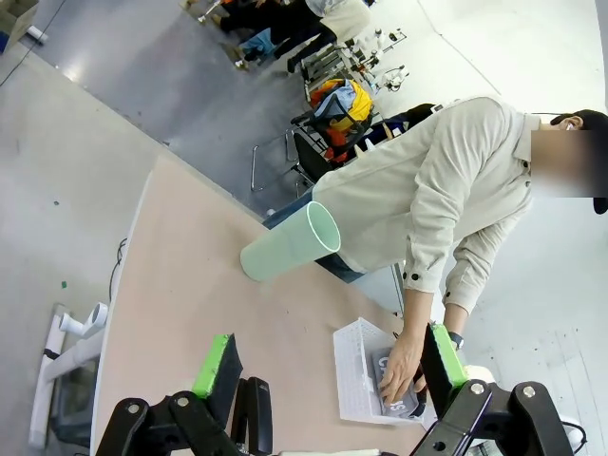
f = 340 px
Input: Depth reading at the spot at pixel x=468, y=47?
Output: 4.21 meters
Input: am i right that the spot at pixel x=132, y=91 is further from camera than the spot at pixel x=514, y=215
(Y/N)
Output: Y
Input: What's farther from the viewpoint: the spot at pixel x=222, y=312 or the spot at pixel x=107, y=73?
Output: the spot at pixel x=107, y=73
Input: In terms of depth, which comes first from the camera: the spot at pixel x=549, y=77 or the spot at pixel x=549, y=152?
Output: the spot at pixel x=549, y=152
